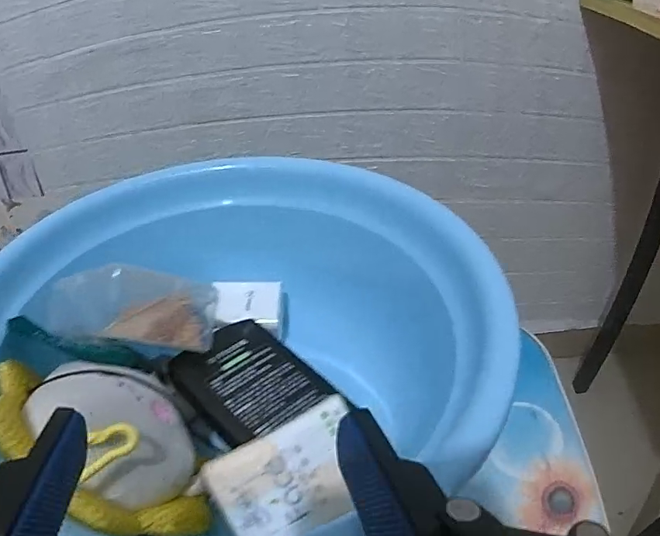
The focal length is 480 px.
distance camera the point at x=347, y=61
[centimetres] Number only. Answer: 62.5
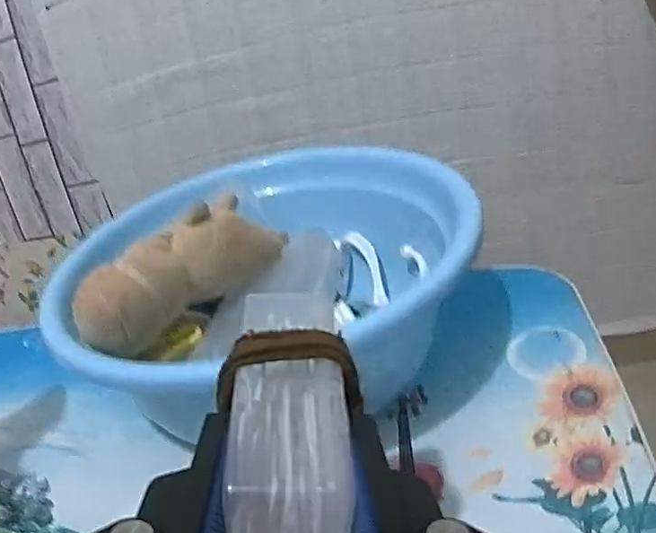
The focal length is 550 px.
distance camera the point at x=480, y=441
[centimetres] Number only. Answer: 26.7
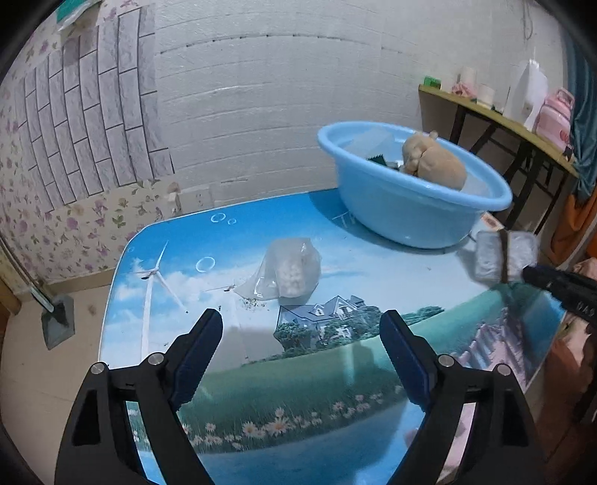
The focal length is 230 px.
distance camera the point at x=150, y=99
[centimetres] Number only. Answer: 44.8
